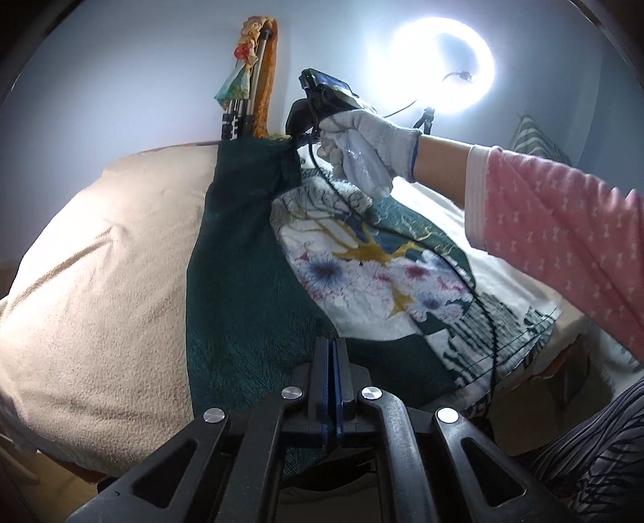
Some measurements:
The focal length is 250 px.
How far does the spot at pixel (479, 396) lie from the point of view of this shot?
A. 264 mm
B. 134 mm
B
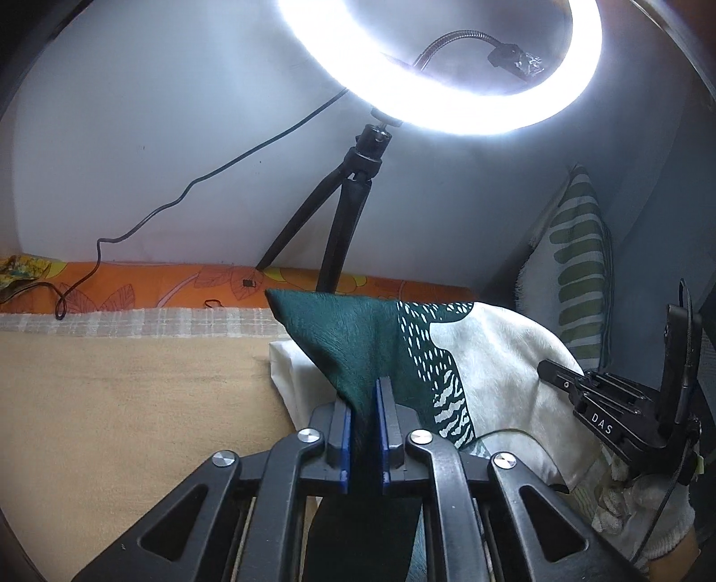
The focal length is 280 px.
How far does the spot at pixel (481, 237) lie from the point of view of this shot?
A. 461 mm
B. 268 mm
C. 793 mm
A
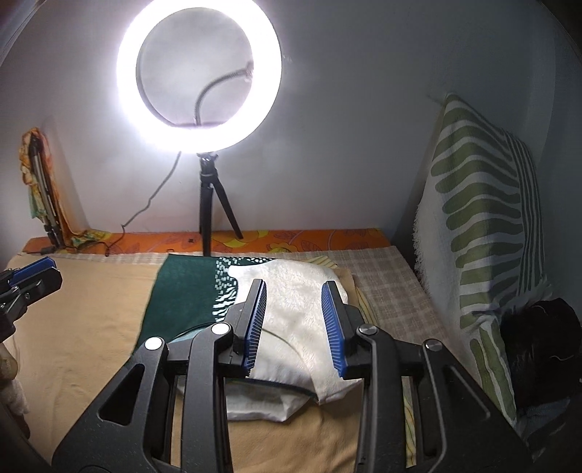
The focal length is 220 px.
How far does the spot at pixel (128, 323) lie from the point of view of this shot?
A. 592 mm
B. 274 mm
B
